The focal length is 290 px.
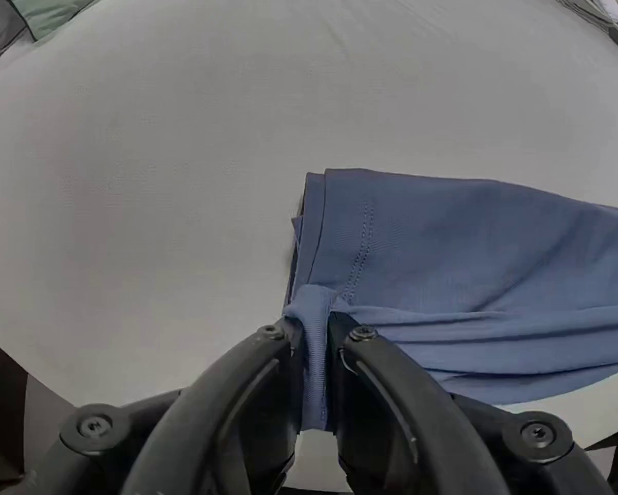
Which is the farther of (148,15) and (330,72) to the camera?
(148,15)

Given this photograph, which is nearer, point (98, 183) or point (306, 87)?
point (98, 183)

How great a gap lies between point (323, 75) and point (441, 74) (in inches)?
4.41

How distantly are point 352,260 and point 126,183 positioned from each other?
0.477ft

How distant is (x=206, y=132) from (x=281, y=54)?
103 mm

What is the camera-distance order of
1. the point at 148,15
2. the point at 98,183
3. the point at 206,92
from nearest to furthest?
the point at 98,183 → the point at 206,92 → the point at 148,15

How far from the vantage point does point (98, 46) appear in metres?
0.215

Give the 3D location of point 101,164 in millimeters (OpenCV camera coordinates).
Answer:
(-145, -50, 164)

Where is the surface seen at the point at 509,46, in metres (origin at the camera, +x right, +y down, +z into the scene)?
(0.263, -0.248, 0.254)

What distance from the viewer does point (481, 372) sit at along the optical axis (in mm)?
129

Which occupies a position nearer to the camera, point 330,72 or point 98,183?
point 98,183

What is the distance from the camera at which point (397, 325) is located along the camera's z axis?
0.455 ft

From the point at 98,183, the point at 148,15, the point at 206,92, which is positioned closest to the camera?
the point at 98,183

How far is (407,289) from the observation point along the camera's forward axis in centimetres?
14.3

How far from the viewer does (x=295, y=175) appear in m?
0.167

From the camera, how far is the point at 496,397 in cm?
13.0

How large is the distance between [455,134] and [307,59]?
13.6 cm

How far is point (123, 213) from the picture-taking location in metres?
0.154

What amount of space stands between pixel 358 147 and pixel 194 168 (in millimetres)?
104

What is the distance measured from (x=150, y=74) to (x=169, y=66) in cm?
1.8

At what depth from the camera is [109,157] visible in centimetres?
16.6

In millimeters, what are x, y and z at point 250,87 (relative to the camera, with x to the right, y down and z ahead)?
(-45, -118, 192)

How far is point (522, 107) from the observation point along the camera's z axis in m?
0.206
